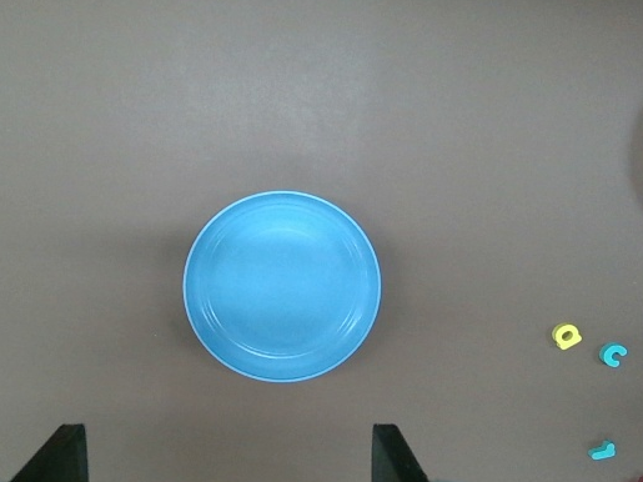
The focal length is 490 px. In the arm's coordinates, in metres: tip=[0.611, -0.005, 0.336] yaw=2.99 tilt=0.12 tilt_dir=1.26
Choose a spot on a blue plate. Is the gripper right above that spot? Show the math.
Blue plate: at (280, 286)
Spot straight below the gripper: (257, 243)
Offset right in the picture ≈ 0.023 m
Offset up in the picture ≈ -0.046 m
Picture right, in the arm's axes = (cos(yaw), sin(yaw)) = (cos(2.99), sin(2.99)) = (-0.989, 0.151)
Picture up, in the arm's axes = (-sin(yaw), cos(yaw)) = (-0.151, -0.989)
Move = offset right · picture right + offset up · picture up = 0.023 · (-0.989, 0.151) + (-0.046) · (-0.151, -0.989) = (-0.016, 0.049) m
Goal = tip + move = (0.611, -0.005) + (-0.016, 0.049) = (0.595, 0.044) m
Length of the move = √((-0.016)² + 0.049²) = 0.052 m
Lined up (within 0.02 m)? 0.052 ≥ 0.02, so no
